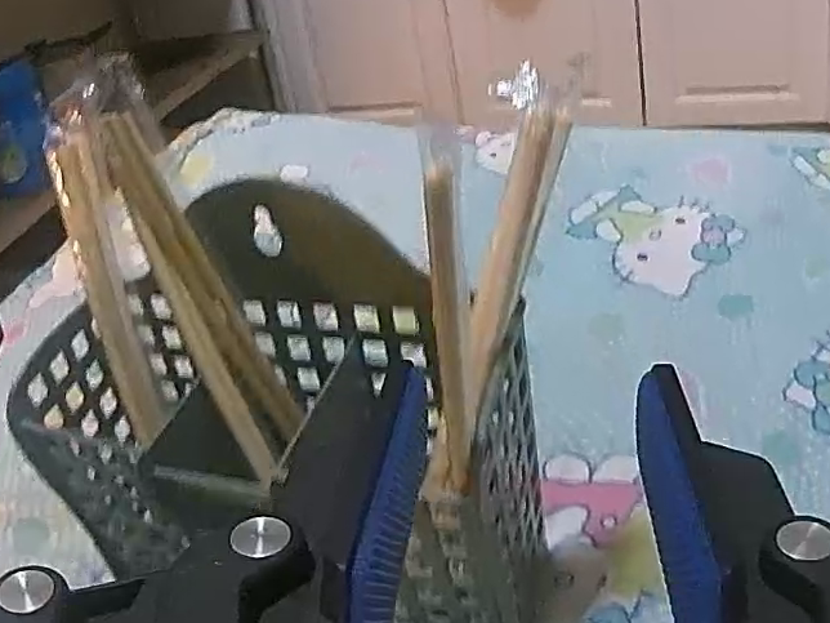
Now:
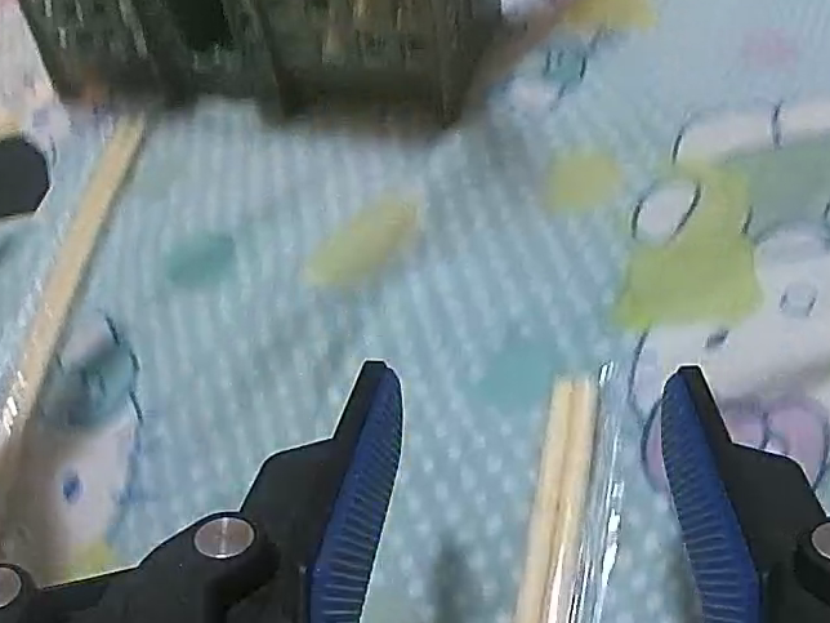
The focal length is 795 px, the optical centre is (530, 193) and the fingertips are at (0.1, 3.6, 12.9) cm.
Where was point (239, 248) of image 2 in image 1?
out of view
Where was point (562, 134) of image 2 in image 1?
out of view
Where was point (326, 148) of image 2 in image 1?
out of view
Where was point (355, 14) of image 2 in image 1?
[420, 591]
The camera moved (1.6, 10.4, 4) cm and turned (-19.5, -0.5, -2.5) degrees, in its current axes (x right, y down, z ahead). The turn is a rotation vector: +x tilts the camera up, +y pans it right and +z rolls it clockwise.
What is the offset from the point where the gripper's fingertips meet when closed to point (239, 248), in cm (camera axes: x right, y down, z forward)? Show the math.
In image 1: out of view, so can't triangulate
Depth ≈ 21.4 cm
Right of the camera ≈ -8.3 cm
Down from the camera ≈ 1.5 cm
Offset = (right, down, depth) − fingertips = (-8.3, 1.5, 21.4) − (0.1, 3.6, 12.9) = (-8.4, -2.1, 8.5) cm
Between the fingers? no
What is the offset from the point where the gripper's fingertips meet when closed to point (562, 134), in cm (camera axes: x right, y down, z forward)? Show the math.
In image 1: out of view, so can't triangulate
Depth ≈ 23.0 cm
Right of the camera = (x − centre x) × depth / focal length = (562 − 530) × 23.0 / 795 = 0.9 cm
Down from the camera = (y − centre y) × depth / focal length = (134 − 193) × 23.0 / 795 = -1.7 cm
Offset = (right, down, depth) − fingertips = (0.9, -1.7, 23.0) − (0.1, 3.6, 12.9) = (0.8, -5.3, 10.1) cm
Between the fingers? no
